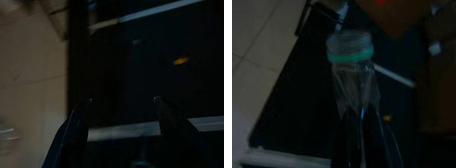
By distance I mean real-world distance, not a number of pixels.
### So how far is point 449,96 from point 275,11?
about 110.8 centimetres

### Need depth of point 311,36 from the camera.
about 82.0 centimetres

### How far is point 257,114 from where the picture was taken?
about 59.4 centimetres

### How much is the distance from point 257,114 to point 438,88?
about 100.4 centimetres

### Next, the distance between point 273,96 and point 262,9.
about 50.9 centimetres

